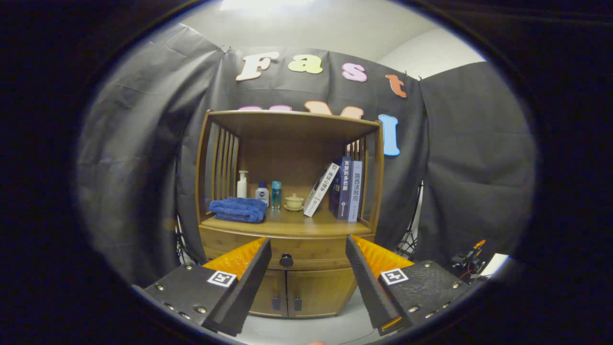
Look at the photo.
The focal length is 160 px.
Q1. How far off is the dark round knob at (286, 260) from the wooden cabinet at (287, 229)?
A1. About 11.1 centimeters.

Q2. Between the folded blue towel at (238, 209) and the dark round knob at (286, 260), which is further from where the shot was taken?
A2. The folded blue towel is farther.

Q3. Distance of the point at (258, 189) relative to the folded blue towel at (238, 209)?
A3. The distance is about 22.6 centimeters.

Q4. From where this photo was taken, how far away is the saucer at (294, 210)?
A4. Roughly 64.7 centimeters from the viewpoint.

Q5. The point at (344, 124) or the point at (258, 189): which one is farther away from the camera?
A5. The point at (258, 189) is further away.

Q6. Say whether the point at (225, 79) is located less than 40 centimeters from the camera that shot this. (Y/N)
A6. N

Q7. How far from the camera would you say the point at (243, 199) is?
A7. It's 55.0 centimeters away.

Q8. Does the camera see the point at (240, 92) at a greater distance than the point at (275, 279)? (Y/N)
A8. Y

